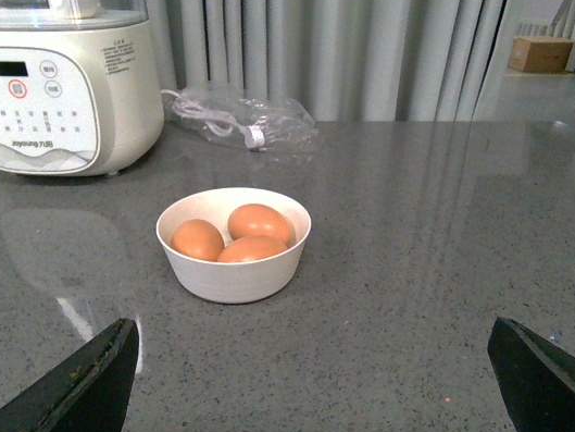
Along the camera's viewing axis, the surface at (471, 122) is 74 centimetres out.
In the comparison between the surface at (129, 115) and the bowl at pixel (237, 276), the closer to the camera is the bowl at pixel (237, 276).
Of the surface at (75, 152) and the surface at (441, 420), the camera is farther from the surface at (75, 152).
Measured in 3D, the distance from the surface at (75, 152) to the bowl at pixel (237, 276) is 28 centimetres.
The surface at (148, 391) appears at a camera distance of 25 centimetres.
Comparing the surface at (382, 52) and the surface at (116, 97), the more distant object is the surface at (382, 52).
